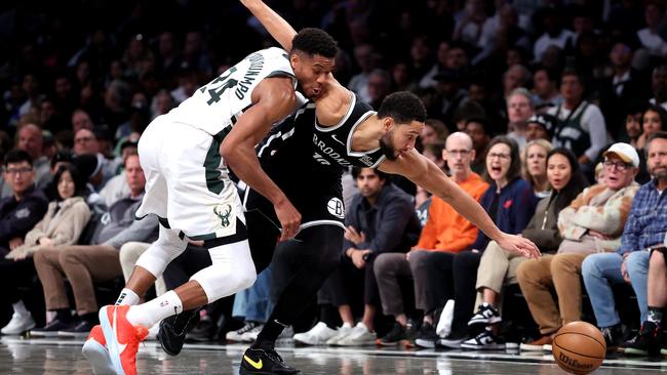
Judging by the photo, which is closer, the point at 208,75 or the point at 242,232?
the point at 242,232

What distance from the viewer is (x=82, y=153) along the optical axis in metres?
18.9

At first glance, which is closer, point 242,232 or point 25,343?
point 242,232

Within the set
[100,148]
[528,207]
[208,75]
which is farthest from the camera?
[208,75]

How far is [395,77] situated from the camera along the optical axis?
63.4 feet

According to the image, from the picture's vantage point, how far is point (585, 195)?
515 inches

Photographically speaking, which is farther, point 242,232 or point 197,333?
point 197,333

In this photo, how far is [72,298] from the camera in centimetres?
1660

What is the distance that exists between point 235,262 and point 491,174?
538 centimetres

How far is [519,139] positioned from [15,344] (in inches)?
185

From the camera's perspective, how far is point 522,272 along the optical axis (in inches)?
497

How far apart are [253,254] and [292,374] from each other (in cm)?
76

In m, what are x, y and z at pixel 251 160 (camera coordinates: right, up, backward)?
(-0.36, 0.12, -8.58)

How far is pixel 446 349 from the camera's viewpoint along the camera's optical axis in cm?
1286

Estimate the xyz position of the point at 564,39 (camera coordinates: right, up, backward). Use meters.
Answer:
(2.27, 1.46, -18.87)

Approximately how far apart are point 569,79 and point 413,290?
8.34ft

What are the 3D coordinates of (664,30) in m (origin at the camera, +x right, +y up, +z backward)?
(3.08, 1.47, -17.88)

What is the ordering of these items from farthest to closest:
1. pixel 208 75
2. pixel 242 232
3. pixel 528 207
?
pixel 208 75
pixel 528 207
pixel 242 232

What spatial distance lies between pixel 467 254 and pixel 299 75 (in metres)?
4.40

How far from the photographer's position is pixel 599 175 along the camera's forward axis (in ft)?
44.4

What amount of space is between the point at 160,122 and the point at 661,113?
548 centimetres

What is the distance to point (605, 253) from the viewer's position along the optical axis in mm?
12205

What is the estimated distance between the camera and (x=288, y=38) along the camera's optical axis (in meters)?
9.96
